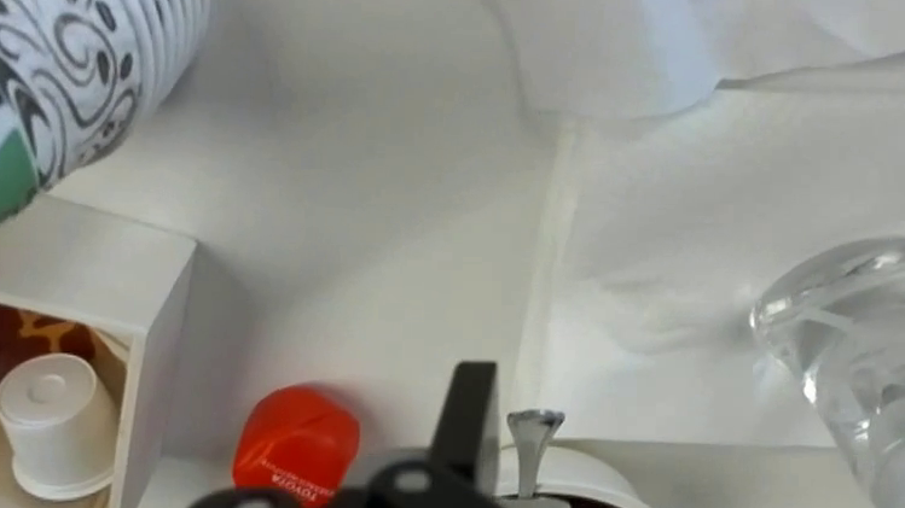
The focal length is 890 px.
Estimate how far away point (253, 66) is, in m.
0.32
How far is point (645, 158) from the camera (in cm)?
32.9
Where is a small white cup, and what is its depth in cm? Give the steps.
Pixel: (54, 424)
Edge pixels: (39, 356), (81, 497)
Size in pixels = √((81 − 39)² + (497 − 356)²) = 147 px
Real size ≈ 6.2 cm
Depth = focal length × real size ÷ size in pixels = 890 × 6.2 ÷ 147 = 37.5 cm
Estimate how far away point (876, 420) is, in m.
0.32
